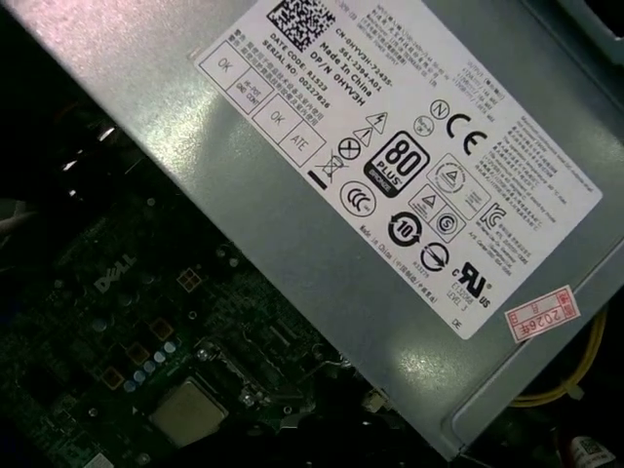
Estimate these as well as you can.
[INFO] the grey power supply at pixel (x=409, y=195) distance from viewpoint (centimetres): 7.7
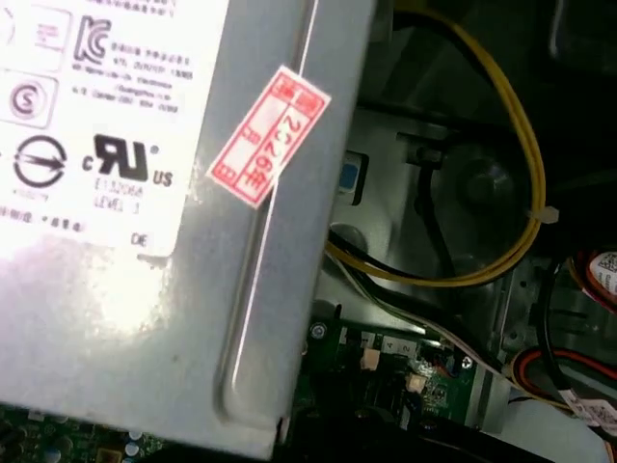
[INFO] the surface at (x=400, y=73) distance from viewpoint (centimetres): 15.5
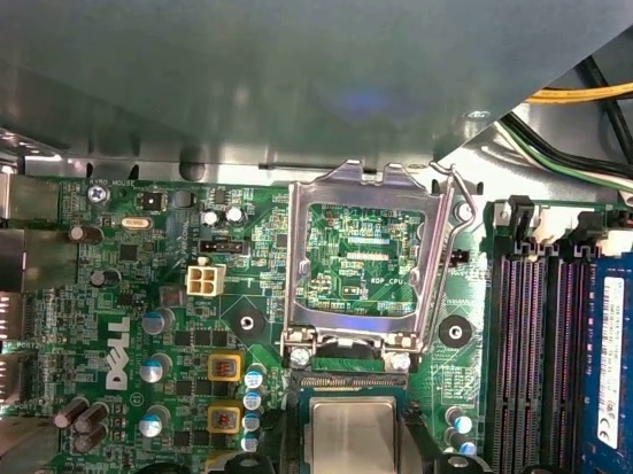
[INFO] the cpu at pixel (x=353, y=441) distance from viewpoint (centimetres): 15.5
